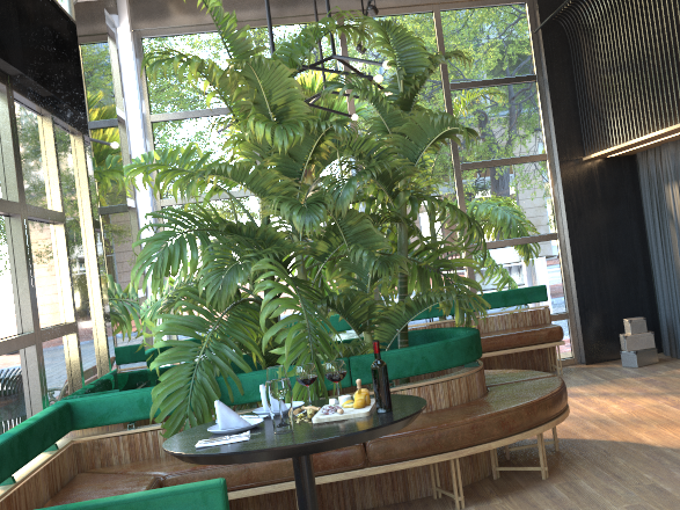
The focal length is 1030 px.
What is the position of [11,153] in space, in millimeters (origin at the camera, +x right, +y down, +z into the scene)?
(-1751, -554, 5835)

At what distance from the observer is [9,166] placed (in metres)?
5.84

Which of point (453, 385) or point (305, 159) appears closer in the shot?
point (453, 385)

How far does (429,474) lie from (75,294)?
2.19 meters

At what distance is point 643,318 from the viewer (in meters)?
9.43

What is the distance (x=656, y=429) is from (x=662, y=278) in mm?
3271

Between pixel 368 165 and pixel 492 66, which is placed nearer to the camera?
pixel 368 165

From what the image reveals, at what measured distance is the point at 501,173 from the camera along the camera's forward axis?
10.3 metres

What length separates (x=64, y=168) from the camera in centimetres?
591

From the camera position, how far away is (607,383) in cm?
879

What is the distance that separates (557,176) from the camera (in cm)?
1018

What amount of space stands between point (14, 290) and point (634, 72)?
5.17 meters

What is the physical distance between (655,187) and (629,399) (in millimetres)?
2529

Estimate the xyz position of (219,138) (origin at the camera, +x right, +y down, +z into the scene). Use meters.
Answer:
(-1.15, -1.13, 10.18)

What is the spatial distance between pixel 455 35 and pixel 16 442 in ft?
22.2

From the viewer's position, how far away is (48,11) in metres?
5.91

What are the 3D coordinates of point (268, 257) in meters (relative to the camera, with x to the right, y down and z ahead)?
(-0.40, 0.01, 5.94)

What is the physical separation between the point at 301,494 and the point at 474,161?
20.7 feet

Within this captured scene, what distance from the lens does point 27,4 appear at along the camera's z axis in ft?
19.4

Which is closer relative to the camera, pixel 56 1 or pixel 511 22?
pixel 56 1

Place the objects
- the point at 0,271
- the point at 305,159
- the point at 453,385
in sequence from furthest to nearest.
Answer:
the point at 305,159 > the point at 453,385 > the point at 0,271

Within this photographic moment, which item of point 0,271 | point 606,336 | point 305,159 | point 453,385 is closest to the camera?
point 0,271

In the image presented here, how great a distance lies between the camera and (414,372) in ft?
19.3
